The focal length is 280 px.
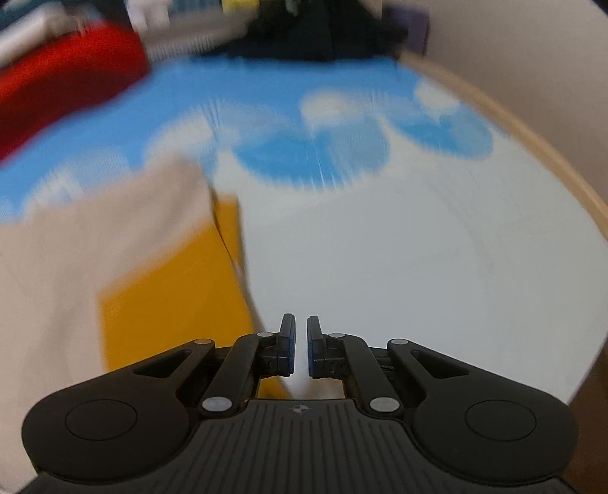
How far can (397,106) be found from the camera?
21.28 inches

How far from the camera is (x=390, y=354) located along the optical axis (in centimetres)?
8.7

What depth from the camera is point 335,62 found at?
686 millimetres

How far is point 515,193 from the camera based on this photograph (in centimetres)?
38.9

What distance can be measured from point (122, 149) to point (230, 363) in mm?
551

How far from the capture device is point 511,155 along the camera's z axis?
45.9 centimetres

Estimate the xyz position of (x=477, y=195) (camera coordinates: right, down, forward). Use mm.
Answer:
(271, -96, 377)

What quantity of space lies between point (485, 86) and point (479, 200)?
34.05 inches

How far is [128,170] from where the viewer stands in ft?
1.340

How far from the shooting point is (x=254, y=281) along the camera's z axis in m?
0.283

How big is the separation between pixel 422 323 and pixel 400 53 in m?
0.913

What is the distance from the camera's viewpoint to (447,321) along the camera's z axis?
0.854ft

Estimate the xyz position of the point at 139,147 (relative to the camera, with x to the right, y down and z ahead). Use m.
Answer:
(-0.307, -0.209, 0.447)

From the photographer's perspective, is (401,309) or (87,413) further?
(401,309)

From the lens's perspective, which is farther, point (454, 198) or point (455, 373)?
point (454, 198)

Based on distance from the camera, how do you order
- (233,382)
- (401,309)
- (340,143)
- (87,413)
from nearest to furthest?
(87,413), (233,382), (401,309), (340,143)

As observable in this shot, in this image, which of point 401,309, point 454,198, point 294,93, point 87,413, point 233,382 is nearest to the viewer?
point 87,413

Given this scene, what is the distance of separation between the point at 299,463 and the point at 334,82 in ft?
2.431

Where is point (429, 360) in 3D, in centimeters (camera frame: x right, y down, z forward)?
(4.1, 3.2, 8.0)

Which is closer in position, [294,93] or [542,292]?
[542,292]

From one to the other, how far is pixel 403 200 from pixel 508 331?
0.215 metres

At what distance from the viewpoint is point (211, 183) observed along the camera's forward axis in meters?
0.371

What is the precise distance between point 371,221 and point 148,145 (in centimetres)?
42.3
